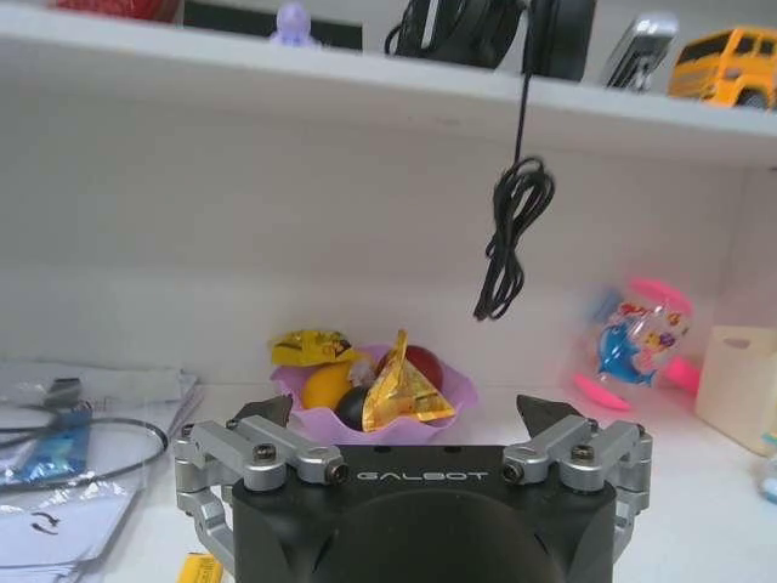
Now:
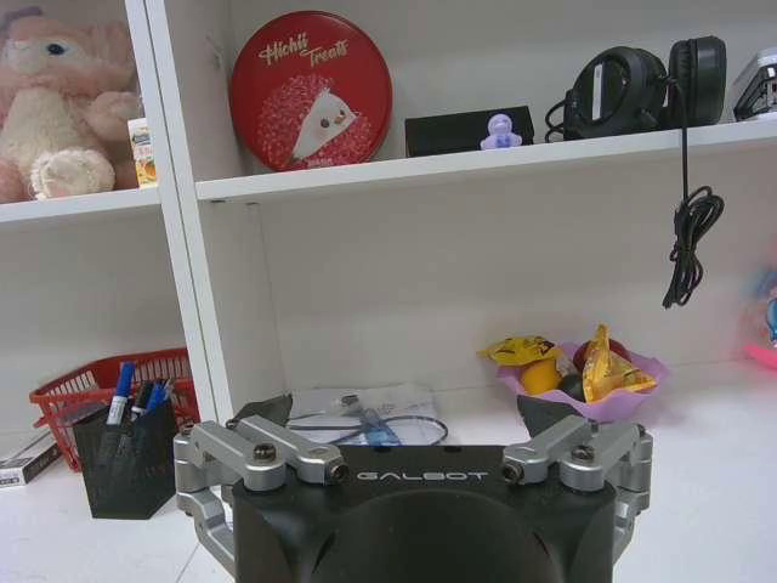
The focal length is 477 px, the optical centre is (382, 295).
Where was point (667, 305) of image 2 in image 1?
[479, 317]
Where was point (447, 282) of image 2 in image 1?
[240, 246]
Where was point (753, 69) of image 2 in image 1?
[629, 37]
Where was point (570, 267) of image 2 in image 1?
[397, 254]
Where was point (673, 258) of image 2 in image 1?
[489, 254]
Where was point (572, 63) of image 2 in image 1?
out of view
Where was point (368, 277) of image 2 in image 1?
[130, 221]
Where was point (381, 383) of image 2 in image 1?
[136, 365]
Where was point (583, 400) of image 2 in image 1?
[358, 426]
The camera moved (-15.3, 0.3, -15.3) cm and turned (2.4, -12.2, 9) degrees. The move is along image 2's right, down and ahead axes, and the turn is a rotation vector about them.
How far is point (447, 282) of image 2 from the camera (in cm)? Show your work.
In image 1: (240, 246)
Lens distortion: small
With the camera's turn undone = (240, 246) rotated by (-2.4, 12.2, -9) degrees = (341, 282)
Parallax in x = 341 - 447 = -106 px
Pixels from centre = 341 - 382 = -41 px
Depth = (focal length * move right - pixels from centre * move ahead) / parallax = (477 * (-15.3) - (-41) * (-15.3)) / (-106) = (-7298.1 - 627.3) / (-106) = -7925.4 / (-106) = 74.8 cm
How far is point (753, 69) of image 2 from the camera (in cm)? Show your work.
In image 1: (629, 37)
Lens distortion: small
With the camera's turn undone = (629, 37) rotated by (-2.4, 12.2, -9) degrees = (717, -18)
Parallax in y = -18 - 69 = -87 px
Pixels from centre = -18 - 295 = -313 px
Depth = (focal length * move down - pixels from centre * move ahead) / parallax = (477 * 0.3 - (-313) * (-15.3)) / (-87) = (143.1 - 4788.9) / (-87) = -4645.8 / (-87) = 53.4 cm
